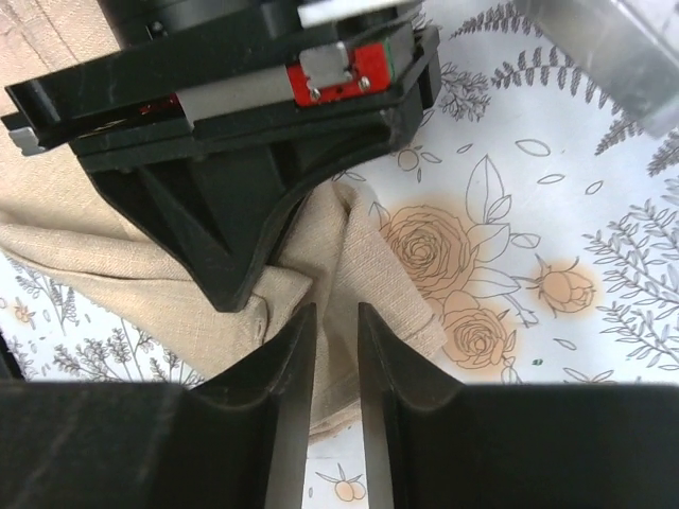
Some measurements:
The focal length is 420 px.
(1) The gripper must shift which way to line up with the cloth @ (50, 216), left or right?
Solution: left
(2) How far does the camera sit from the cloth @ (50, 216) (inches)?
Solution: 8.3
